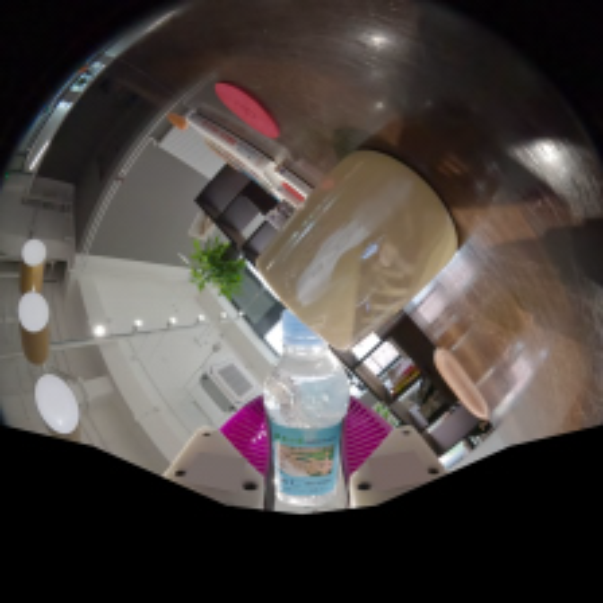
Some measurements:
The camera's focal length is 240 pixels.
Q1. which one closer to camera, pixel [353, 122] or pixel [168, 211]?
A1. Pixel [353, 122]

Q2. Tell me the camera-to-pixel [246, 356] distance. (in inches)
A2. Around 239.2 inches

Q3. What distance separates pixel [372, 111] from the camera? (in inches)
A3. Around 3.2 inches

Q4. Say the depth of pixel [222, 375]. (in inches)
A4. Around 135.5 inches

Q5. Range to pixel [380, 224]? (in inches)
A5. Around 4.5 inches

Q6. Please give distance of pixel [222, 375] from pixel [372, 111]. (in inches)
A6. Around 150.4 inches

